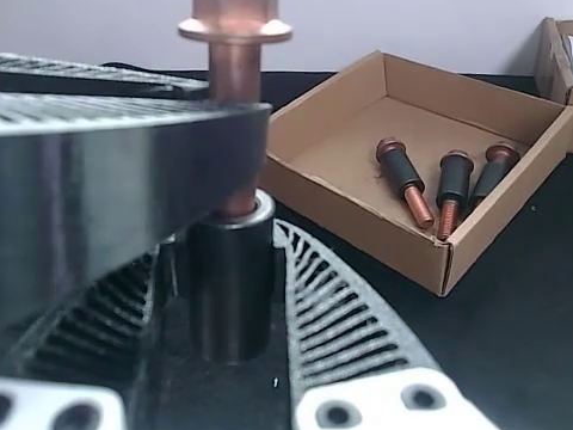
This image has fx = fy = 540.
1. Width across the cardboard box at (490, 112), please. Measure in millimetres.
162 millimetres
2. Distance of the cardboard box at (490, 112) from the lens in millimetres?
387 millimetres
